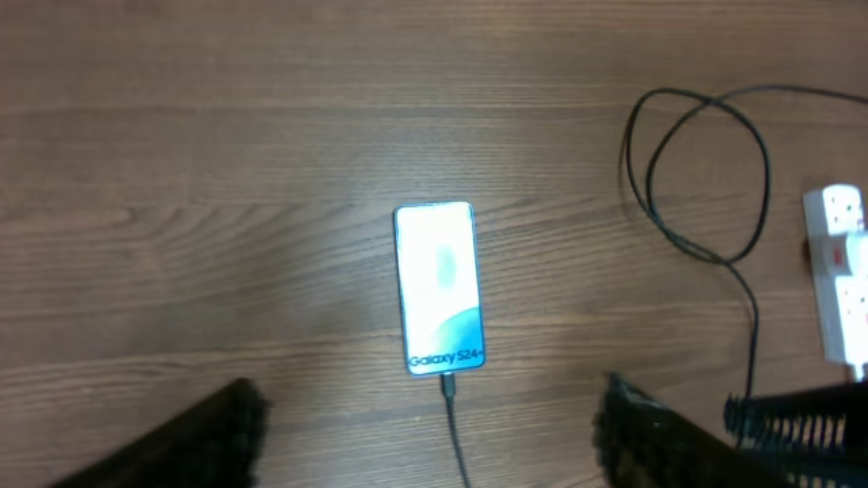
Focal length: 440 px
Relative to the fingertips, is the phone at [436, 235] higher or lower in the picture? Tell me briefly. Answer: The phone at [436, 235] is higher in the picture.
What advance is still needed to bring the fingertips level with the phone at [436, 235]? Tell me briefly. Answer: Looking down the gripper's axis, the fingertips are behind the phone at [436, 235] by 0.307 metres.
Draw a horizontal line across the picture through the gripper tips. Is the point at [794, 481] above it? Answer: No.
